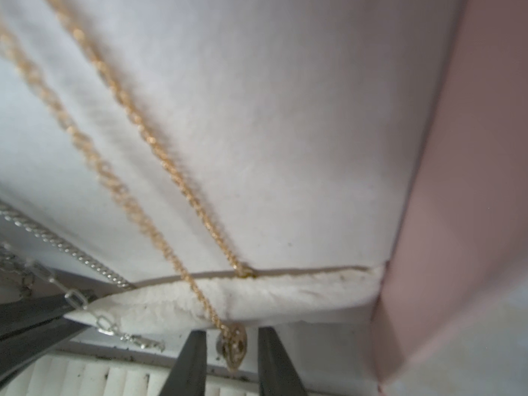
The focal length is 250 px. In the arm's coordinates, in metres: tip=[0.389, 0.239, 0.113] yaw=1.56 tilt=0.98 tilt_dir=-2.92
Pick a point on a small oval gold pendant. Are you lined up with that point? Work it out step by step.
Small oval gold pendant: at (234, 345)
Going straight down, the gripper lands at: (232, 333)
Gap right in the image ≈ 0.000 m
Gap up in the image ≈ -0.004 m
Image right, in the arm's axes = (cos(yaw), sin(yaw)) = (cos(1.56), sin(1.56)) = (0.011, 1.000)
Image up, in the arm's axes = (-sin(yaw), cos(yaw)) = (-1.000, 0.011)
Move = gap right * image right + gap up * image up = 0.000 * (0.011, 1.000) + (-0.004) * (-1.000, 0.011) = (0.004, 0.000) m
Target = tip + move = (0.389, 0.239) + (0.004, 0.000) = (0.393, 0.239) m
Length of the move = sqrt(0.004^2 + 0.000^2) = 0.004 m
Lined up (within 0.02 m)? 0.004 < 0.02, so yes
